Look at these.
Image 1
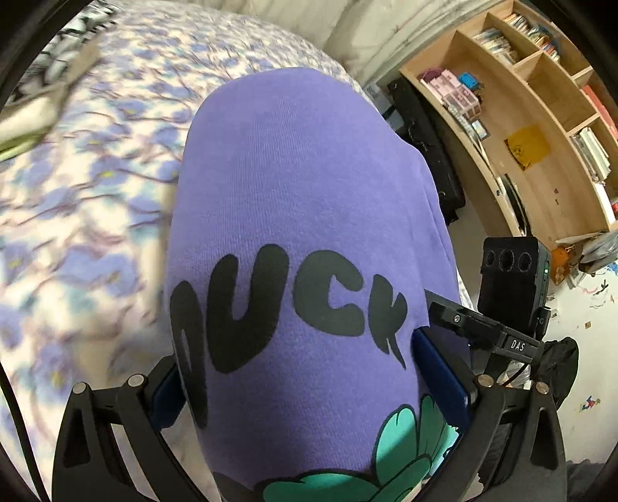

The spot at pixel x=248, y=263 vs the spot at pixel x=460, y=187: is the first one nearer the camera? Yes.
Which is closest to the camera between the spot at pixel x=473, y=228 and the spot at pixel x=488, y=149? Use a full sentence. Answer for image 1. The spot at pixel x=473, y=228 and the spot at pixel x=488, y=149 differ in depth, and the closer of them is the spot at pixel x=488, y=149.
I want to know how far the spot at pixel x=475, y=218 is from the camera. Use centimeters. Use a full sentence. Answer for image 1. The camera sees the spot at pixel x=475, y=218 at a depth of 100.3 centimeters.
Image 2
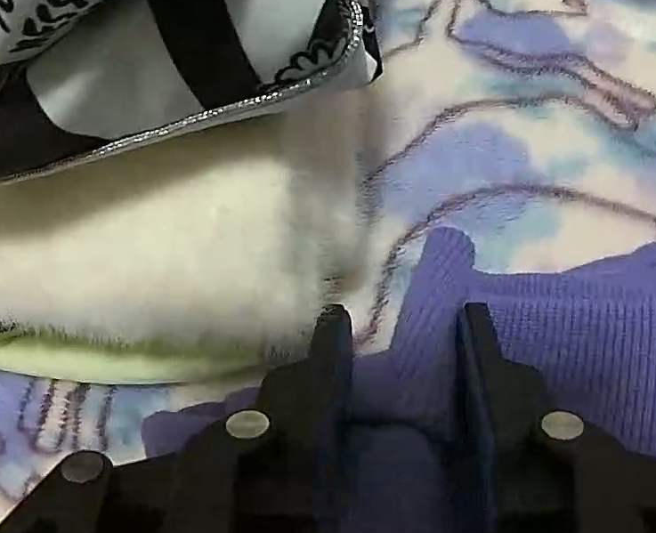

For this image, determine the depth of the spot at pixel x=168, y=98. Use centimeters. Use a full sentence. From the viewpoint of this photo, the spot at pixel x=168, y=98 is 8.6 centimeters away.
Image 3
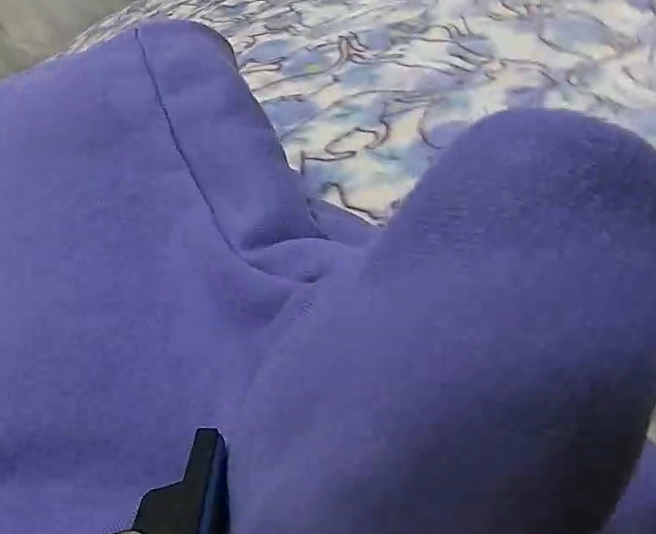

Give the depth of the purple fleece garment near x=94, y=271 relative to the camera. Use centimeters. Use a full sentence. The purple fleece garment near x=94, y=271 is at a depth of 14.6 centimeters.
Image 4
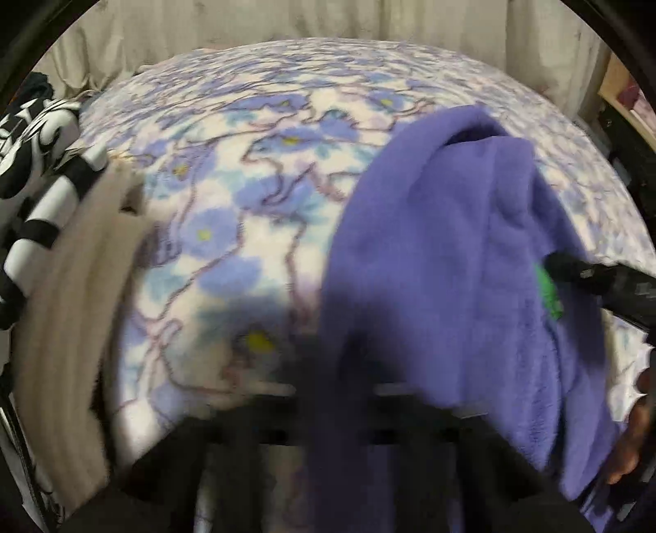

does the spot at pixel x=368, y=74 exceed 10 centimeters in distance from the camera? Yes.
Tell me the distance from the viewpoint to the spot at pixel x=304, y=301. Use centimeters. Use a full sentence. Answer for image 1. Looking through the camera, the spot at pixel x=304, y=301 is about 7.7 centimeters away.
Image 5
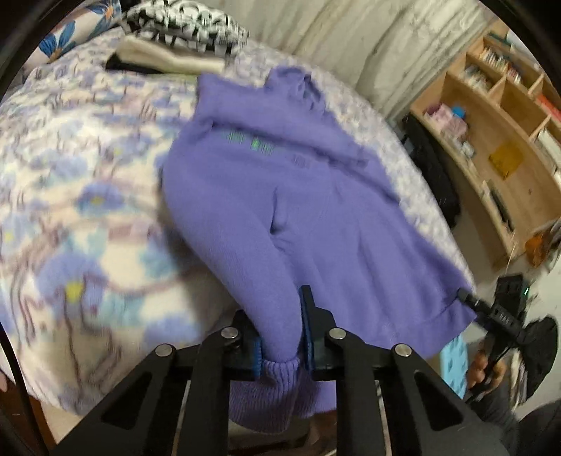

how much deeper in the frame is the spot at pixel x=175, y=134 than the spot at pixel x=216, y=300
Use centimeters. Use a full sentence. The additional distance from the camera to the spot at pixel x=175, y=134, beyond the spot at pixel x=216, y=300, is 9.1 centimeters.
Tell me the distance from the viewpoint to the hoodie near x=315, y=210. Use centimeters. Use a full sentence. The hoodie near x=315, y=210 appears at a camera distance of 27.6 centimeters.
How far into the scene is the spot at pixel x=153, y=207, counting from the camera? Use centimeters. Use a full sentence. Seen from the camera, the spot at pixel x=153, y=207 lies at a depth of 17.1 centimeters.
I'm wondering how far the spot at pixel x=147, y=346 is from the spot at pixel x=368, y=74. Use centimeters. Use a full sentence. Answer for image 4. The direct distance between the spot at pixel x=368, y=74 and the spot at pixel x=147, y=346 works out to 38.9 centimeters.
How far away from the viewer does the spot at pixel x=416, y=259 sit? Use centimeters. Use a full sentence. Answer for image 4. Relative to the camera, the spot at pixel x=416, y=259 sits at a depth of 11.7 centimeters.
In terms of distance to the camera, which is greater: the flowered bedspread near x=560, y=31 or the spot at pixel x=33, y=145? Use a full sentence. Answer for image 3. Between the spot at pixel x=33, y=145 and the flowered bedspread near x=560, y=31, the one that lies farther from the camera is the flowered bedspread near x=560, y=31.
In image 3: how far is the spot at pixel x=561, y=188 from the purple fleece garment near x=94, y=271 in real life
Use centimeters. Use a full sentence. The vector from the purple fleece garment near x=94, y=271 to the spot at pixel x=561, y=188 has a length of 12.9 centimeters.
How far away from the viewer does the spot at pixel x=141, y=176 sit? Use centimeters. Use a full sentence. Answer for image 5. The spot at pixel x=141, y=176 lies at roughly 18.2 centimeters from the camera.
